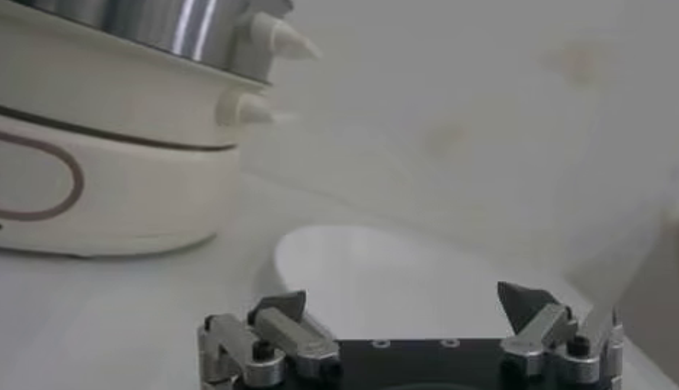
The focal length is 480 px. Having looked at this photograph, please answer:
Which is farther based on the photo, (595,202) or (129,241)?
(595,202)

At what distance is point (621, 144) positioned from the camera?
2.351 ft

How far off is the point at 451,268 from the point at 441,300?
94 millimetres

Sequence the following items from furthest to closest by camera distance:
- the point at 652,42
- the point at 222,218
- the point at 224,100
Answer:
the point at 652,42
the point at 222,218
the point at 224,100

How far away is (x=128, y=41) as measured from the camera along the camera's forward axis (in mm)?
295

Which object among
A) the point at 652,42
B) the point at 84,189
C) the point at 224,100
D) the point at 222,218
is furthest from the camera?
the point at 652,42

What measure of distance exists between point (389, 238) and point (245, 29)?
27.5 centimetres

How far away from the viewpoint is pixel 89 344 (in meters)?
0.26

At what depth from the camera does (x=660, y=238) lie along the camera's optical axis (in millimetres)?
735

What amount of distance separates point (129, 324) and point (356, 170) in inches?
19.51

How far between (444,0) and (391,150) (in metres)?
0.24

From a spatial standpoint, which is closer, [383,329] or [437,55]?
[383,329]

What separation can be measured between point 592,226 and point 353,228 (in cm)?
45.5

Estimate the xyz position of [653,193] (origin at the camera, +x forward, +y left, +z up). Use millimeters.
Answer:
(724, -507, 2)

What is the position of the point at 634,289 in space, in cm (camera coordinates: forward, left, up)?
(75.0, -48.9, -15.7)

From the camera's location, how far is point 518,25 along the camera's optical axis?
27.55 inches

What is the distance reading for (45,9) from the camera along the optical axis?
0.913ft

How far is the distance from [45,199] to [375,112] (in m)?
0.50

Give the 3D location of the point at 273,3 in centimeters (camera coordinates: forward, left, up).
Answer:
(37.8, 5.1, 15.0)

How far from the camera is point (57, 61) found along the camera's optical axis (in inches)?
11.45

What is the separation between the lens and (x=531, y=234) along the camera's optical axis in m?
0.75

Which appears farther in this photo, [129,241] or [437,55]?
[437,55]

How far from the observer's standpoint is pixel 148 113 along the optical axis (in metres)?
0.33
